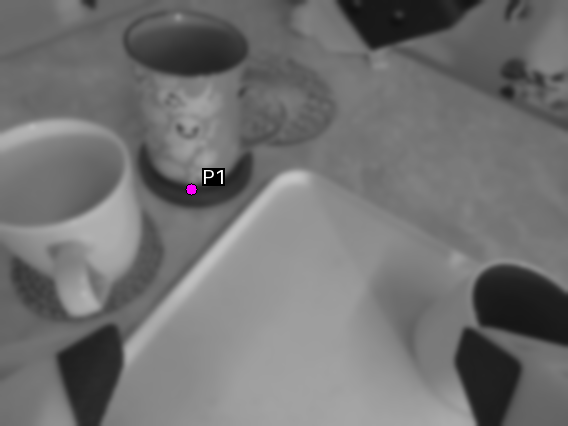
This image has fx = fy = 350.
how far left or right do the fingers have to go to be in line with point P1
9.0 centimetres to the left, more or less.

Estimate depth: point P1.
Estimated at 31.7 centimetres.

